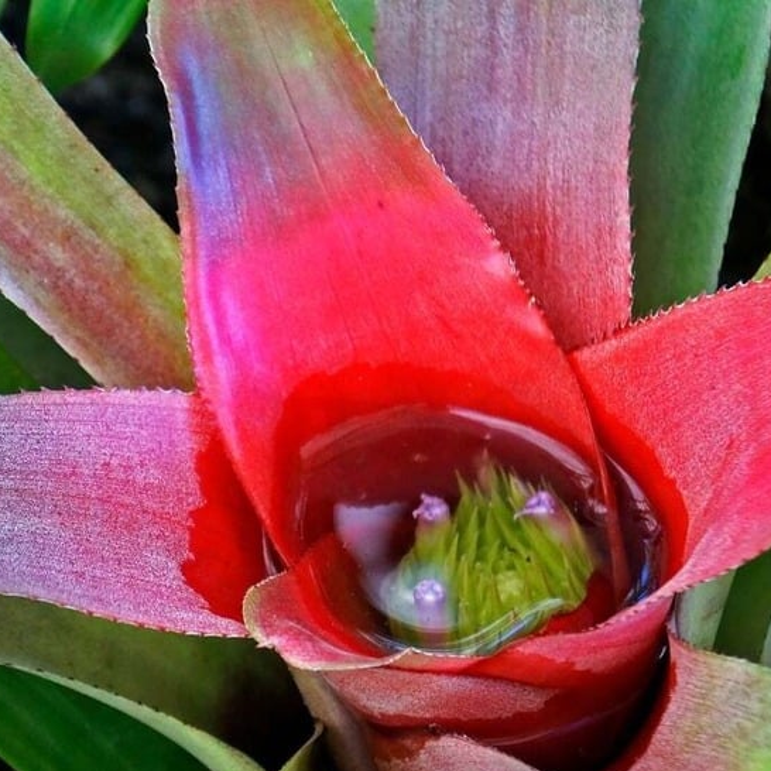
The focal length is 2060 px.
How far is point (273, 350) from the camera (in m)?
0.36
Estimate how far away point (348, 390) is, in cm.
36.6
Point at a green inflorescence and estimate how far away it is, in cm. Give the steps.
Pixel: (489, 569)
Edge pixels: (390, 626), (576, 521)
Apparent size = √((576 - 390)² + (626 - 521)²) = 214 px
Physical size ≈ 3.8 cm
Depth = focal length · physical size / apparent size = 2060 · 3.8 / 214 = 36.6 cm
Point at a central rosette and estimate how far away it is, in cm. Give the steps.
Pixel: (469, 531)
Edge pixels: (300, 500), (650, 562)
Apparent size = √((650 - 300)² + (562 - 500)²) = 355 px
Physical size ≈ 6.4 cm
Depth = focal length · physical size / apparent size = 2060 · 6.4 / 355 = 37.1 cm
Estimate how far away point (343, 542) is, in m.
0.38
